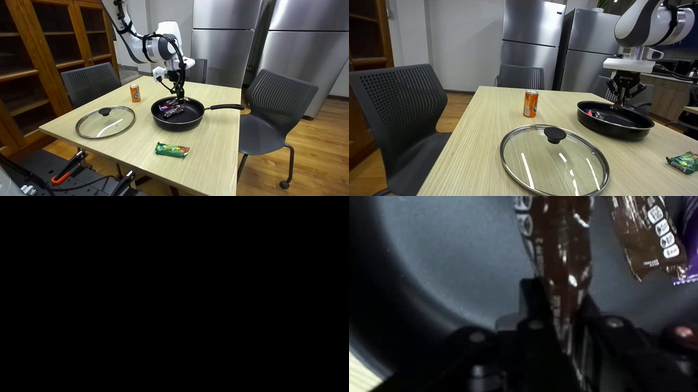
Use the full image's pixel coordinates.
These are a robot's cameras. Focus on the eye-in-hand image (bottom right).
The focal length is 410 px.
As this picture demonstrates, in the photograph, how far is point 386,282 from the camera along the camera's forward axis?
10.05 inches

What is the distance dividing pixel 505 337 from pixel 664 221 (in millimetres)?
141

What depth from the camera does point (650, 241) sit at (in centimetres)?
23.8

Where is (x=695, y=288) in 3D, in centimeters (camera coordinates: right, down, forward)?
(11.1, -0.4, 28.5)

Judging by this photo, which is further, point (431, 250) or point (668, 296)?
point (668, 296)

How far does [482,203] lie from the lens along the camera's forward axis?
245mm

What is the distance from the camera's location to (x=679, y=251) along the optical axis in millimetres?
242

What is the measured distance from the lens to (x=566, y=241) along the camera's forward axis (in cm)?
13.7

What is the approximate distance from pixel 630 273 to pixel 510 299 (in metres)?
0.08

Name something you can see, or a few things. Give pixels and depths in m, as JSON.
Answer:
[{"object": "smooth black pan", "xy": [434, 221], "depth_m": 0.248}]

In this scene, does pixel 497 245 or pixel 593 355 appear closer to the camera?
pixel 593 355

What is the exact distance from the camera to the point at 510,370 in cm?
12.2

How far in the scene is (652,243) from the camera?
0.783 ft

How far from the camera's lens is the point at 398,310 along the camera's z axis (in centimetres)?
26.1

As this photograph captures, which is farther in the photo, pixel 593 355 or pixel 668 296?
pixel 668 296

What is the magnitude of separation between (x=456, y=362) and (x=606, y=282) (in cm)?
18.9

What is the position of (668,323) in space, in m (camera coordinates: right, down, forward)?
(0.097, 0.019, 0.296)
